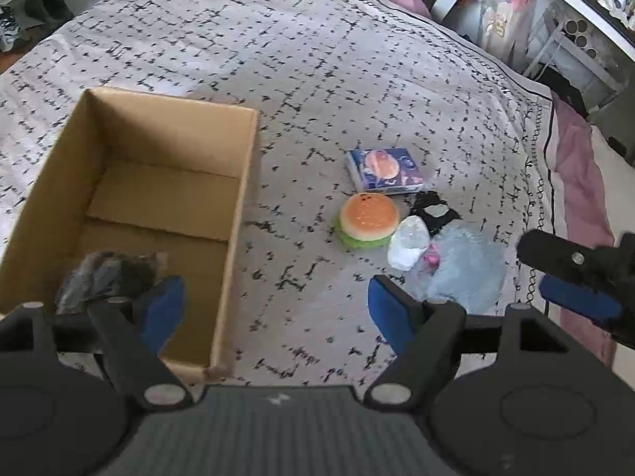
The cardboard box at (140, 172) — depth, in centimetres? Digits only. 35.5
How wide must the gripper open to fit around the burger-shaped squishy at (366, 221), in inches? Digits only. 2.3
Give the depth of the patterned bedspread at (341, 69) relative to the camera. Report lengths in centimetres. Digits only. 51.3
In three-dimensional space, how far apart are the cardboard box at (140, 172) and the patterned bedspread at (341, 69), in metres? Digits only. 0.309
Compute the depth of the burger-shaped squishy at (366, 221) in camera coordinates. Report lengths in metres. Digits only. 0.337
